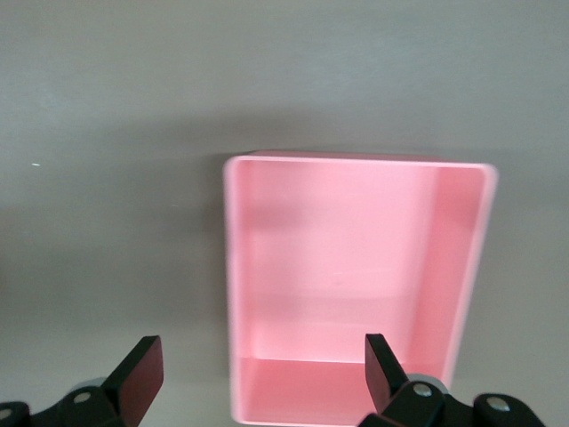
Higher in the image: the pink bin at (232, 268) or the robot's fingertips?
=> The pink bin at (232, 268).
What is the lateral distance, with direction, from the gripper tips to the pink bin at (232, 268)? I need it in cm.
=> Left 4.3 centimetres.
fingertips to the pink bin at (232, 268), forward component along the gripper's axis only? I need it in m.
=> 0.189 metres.
